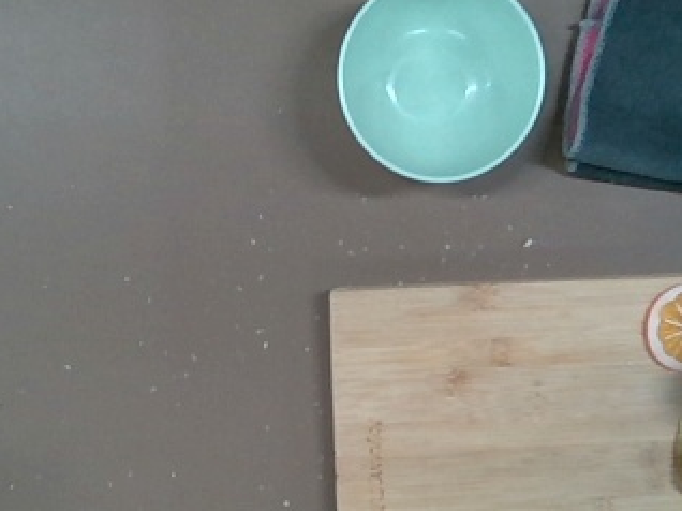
- the surface at x=601, y=16 → the surface at x=359, y=445 length: 12.4 inches.
- distance from camera to the surface at x=601, y=16: 20.8 inches.
- lens-to-surface at x=108, y=190 distance: 21.0 inches.
- point-to-point distance the surface at x=108, y=190–the surface at x=84, y=157: 1.0 inches.
- measured depth of the surface at x=359, y=445: 21.3 inches.
- measured depth of the surface at x=127, y=119: 20.9 inches.
